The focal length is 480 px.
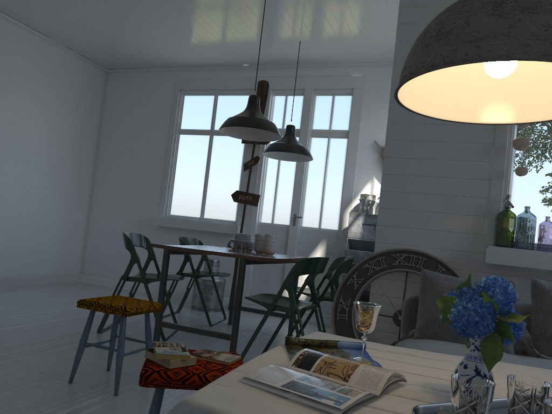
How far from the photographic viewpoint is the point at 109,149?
320 inches

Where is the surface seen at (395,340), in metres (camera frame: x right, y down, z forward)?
(0.99, 1.04, 3.98)

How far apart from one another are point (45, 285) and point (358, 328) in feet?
22.2

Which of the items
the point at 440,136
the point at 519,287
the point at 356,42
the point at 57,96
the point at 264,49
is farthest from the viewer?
the point at 57,96

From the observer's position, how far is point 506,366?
6.00 ft

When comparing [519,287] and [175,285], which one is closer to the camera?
[519,287]

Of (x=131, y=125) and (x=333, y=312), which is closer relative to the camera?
(x=333, y=312)

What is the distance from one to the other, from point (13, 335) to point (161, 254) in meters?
3.45

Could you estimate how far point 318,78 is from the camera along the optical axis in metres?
6.89

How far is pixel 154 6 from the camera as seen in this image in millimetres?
5666

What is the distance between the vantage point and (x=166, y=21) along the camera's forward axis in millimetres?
6062

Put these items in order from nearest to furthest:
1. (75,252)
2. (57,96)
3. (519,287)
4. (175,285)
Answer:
1. (519,287)
2. (175,285)
3. (57,96)
4. (75,252)

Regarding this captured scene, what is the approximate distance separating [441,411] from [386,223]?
319 cm

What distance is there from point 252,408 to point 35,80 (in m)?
7.20

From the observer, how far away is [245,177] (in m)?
7.17

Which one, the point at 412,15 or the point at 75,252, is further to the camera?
the point at 75,252

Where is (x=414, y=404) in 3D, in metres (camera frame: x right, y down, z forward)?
(0.37, 0.50, 1.26)

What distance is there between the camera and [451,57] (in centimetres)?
122

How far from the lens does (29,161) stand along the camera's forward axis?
22.8 ft

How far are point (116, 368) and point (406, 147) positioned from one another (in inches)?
112

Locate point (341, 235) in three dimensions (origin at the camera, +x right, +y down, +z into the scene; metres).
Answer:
(0.90, 0.27, 6.58)

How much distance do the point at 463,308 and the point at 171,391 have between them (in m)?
2.48

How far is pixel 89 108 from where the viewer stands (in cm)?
798
